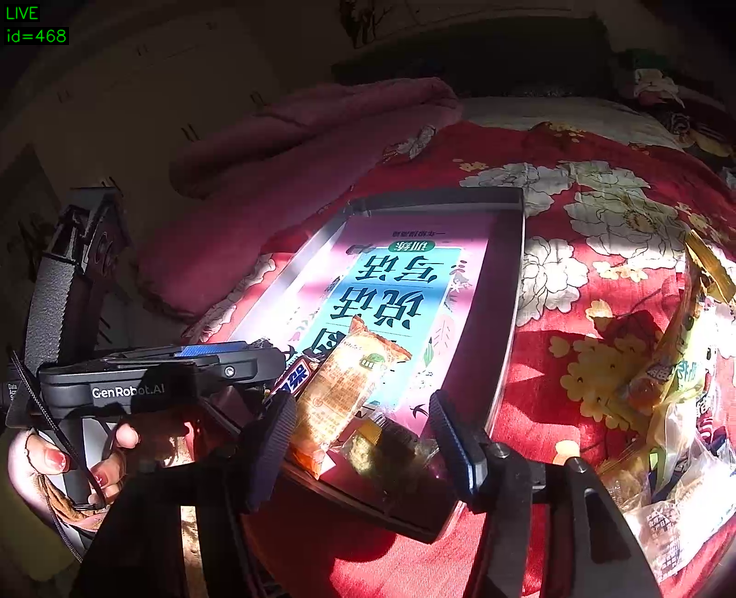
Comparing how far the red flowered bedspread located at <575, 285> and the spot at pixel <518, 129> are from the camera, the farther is the spot at pixel <518, 129>.
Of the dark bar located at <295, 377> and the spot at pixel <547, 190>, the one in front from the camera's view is the dark bar located at <295, 377>.
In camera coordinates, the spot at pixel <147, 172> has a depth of 1459 millimetres.
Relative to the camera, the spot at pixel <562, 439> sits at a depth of 114 millimetres.
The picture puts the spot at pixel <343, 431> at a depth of 160 millimetres.
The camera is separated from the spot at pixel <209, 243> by 378 millimetres.
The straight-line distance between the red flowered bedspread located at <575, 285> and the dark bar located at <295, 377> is 221 millimetres.
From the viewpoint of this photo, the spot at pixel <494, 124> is 566 millimetres away.
